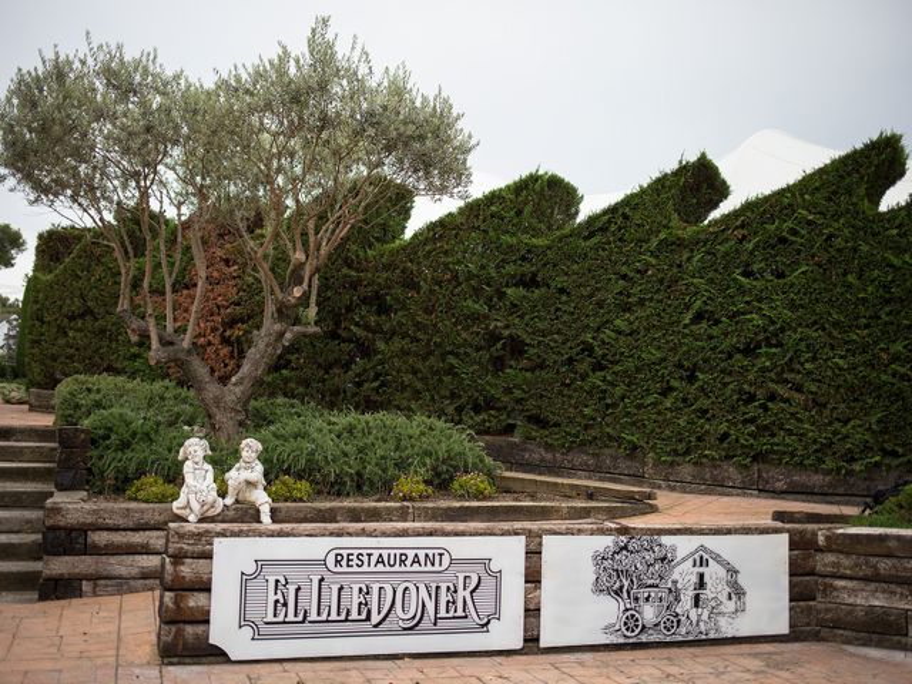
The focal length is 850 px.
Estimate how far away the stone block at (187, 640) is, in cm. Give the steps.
Edge pixels: (158, 652), (223, 652)
Physical size ~ 36.3 cm
Size in pixels = 223 - 158 = 65 px
Distance from the camera = focal length * physical size / size in pixels = 850 * 36.3 / 65 = 474.7 cm
